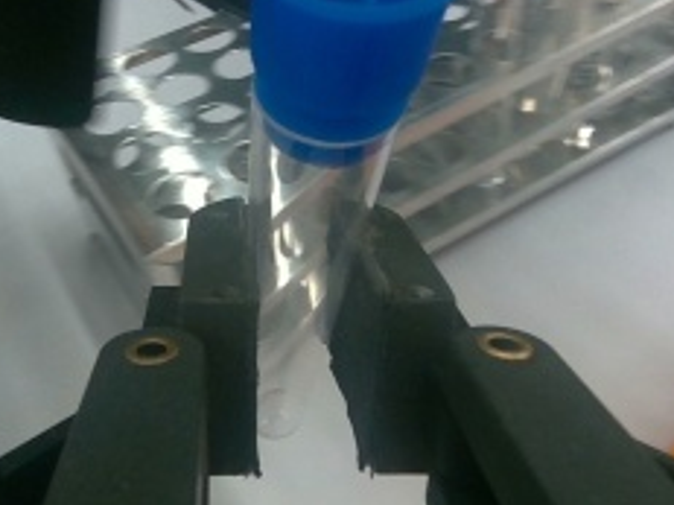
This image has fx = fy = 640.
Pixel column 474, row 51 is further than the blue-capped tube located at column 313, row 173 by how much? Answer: The depth of pixel column 474, row 51 exceeds that of the blue-capped tube located at column 313, row 173 by 14.2cm.
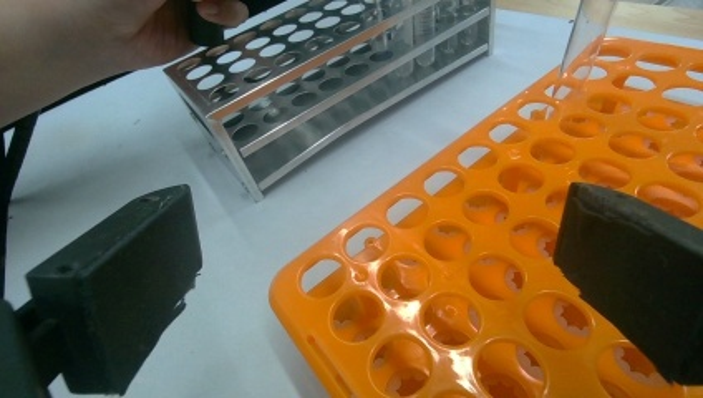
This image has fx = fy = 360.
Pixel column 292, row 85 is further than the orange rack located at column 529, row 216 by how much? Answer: The depth of pixel column 292, row 85 exceeds that of the orange rack located at column 529, row 216 by 12.5cm.
